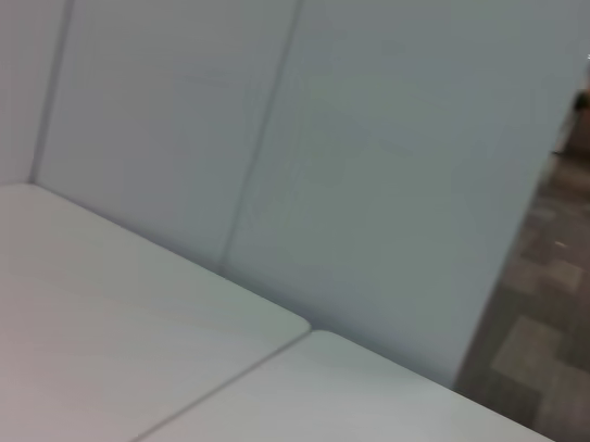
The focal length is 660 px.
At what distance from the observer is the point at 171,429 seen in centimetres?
62.9

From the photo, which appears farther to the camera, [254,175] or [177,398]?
[254,175]

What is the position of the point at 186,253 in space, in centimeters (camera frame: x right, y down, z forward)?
(-17.3, 5.2, 105.7)

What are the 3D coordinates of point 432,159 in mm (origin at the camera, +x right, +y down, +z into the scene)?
(182, -82, 869)

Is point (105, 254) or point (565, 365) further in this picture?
point (565, 365)

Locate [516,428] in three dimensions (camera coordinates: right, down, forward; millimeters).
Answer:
(272, 255, 819)

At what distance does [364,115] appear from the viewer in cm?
89.8

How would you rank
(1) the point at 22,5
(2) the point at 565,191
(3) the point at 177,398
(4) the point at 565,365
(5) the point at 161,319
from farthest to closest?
(2) the point at 565,191 → (4) the point at 565,365 → (1) the point at 22,5 → (5) the point at 161,319 → (3) the point at 177,398

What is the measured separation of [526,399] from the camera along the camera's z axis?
2563 millimetres

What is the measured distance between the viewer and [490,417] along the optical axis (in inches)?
32.61

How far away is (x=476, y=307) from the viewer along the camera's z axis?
0.880m

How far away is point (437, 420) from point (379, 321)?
185mm

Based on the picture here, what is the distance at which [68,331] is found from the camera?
29.21 inches

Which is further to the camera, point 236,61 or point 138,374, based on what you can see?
point 236,61

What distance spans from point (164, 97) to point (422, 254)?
463mm

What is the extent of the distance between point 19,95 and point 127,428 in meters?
0.662

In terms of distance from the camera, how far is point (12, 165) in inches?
43.81

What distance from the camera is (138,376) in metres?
0.696

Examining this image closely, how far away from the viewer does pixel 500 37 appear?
0.810 metres

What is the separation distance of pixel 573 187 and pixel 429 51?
257.68 inches

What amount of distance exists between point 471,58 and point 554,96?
0.111 meters

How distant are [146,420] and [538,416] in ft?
7.135

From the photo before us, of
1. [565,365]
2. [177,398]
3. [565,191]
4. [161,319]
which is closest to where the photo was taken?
[177,398]
